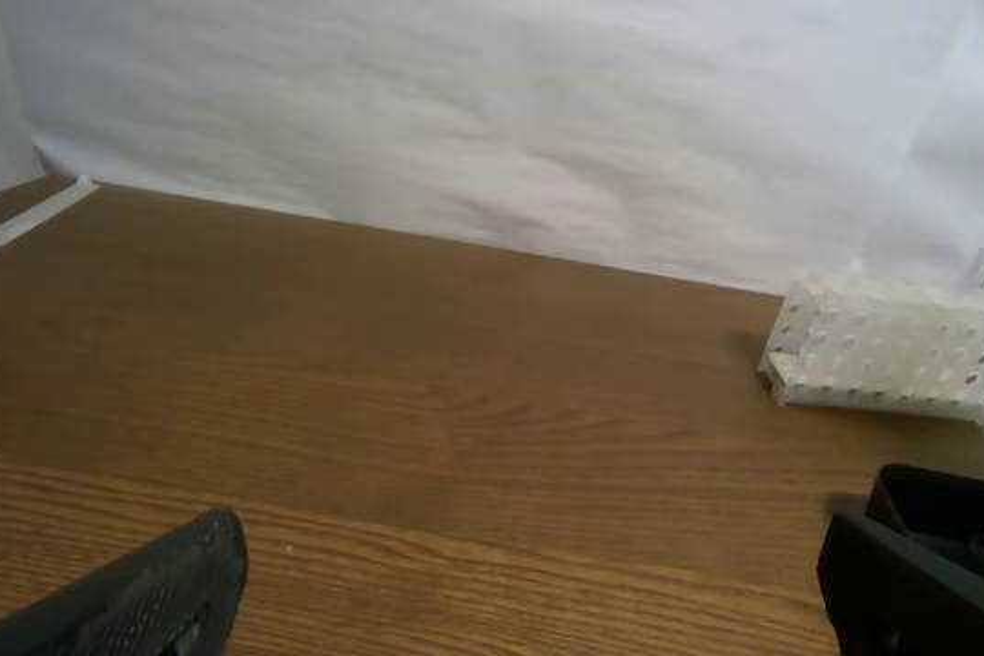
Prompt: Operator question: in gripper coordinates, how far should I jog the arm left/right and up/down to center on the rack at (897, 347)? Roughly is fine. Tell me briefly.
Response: Shift 257 millimeters to the right and 136 millimeters down.

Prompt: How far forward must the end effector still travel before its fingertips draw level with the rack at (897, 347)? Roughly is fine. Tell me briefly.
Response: Around 336 millimeters to go.

